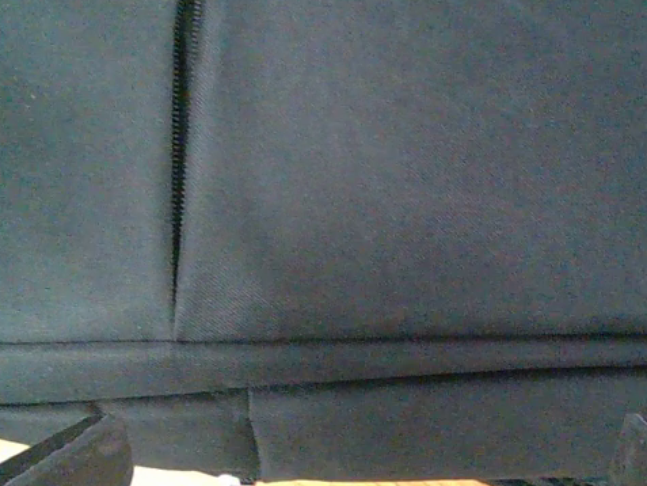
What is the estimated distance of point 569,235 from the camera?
0.152m

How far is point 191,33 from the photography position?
0.521 feet

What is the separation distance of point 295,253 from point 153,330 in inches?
1.70

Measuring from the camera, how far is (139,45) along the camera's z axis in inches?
6.30

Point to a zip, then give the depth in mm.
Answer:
(186, 109), 154 mm

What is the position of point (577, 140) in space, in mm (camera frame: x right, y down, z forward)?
(76, -31, 154)

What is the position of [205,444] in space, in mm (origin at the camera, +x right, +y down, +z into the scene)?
(-35, 60, 158)

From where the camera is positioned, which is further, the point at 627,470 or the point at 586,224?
the point at 586,224

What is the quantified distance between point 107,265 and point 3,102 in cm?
5.7

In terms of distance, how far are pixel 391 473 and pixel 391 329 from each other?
0.170 ft

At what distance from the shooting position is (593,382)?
0.155 meters

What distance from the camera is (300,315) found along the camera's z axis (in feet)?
0.482

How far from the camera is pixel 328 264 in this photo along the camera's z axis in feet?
0.482

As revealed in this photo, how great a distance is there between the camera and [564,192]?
0.500 ft

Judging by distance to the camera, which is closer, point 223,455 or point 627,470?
point 627,470

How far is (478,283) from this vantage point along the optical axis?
0.150 meters

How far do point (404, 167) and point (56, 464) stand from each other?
108 millimetres
